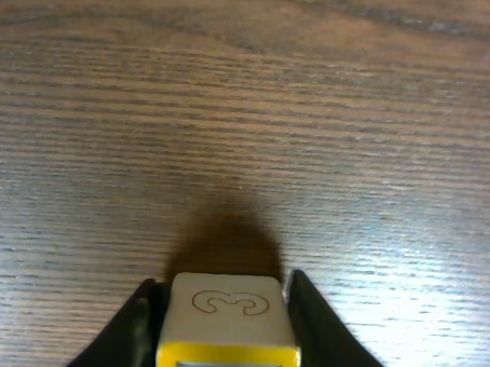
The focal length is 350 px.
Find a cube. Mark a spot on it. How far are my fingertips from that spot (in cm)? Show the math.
Where the fingertips would meet: pixel (212, 297), depth ≈ 9.5 cm
Cube: pixel (228, 325), depth ≈ 7.8 cm
Ahead = object depth − fingertip depth = 7.8 − 9.5 = -1.7 cm
Right of the fingertips ≈ 0.4 cm
Down from the fingertips ≈ 0.0 cm
Total distance = √(ahead² + right² + down²) = √((-1.7)² + 0.4² + 0.0²) = 1.7 cm
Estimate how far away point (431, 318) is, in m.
0.107
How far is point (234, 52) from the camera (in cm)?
9.0
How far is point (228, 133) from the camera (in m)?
0.094
